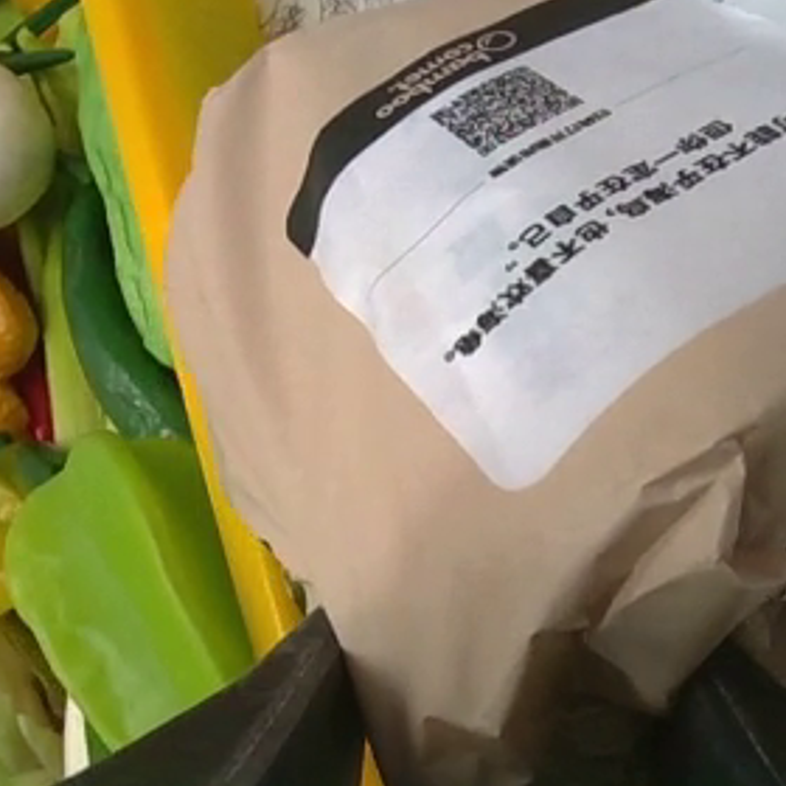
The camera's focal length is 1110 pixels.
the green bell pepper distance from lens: 214mm
